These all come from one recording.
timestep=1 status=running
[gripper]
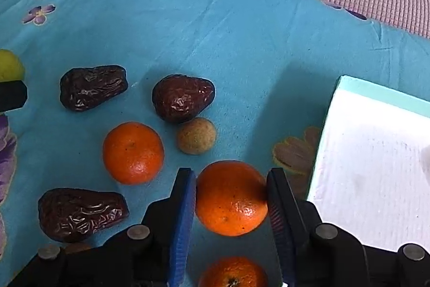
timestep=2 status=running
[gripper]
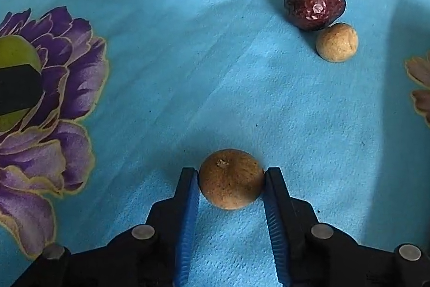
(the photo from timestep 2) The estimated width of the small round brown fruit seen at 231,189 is 1.0 inches.
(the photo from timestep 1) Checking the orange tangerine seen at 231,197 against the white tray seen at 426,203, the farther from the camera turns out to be the white tray.
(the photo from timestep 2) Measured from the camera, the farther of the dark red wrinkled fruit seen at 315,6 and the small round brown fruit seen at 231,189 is the dark red wrinkled fruit.
